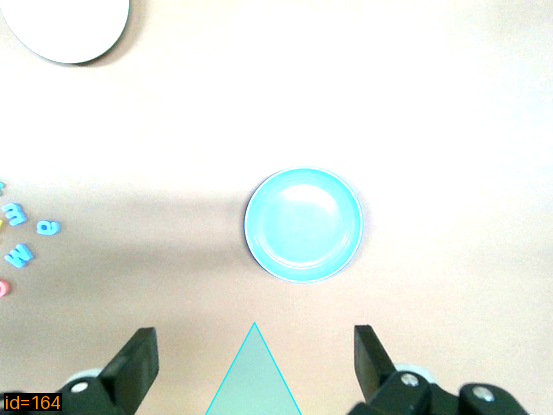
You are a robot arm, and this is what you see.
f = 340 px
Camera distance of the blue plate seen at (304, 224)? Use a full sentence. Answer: The blue plate seen at (304, 224) has a depth from the camera of 57.8 cm.
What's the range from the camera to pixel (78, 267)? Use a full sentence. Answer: Pixel (78, 267) lies at roughly 59.5 cm from the camera.
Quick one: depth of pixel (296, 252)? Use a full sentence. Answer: Pixel (296, 252) appears at a camera distance of 58.3 cm.
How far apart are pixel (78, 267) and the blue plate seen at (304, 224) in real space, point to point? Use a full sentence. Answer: The estimated distance from the blue plate seen at (304, 224) to pixel (78, 267) is 41.2 cm.
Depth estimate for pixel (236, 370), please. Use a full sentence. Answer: In this image, the depth of pixel (236, 370) is roughly 62.1 cm.
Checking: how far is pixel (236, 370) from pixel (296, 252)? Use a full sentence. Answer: A straight line from pixel (236, 370) to pixel (296, 252) would be 25.3 cm long.
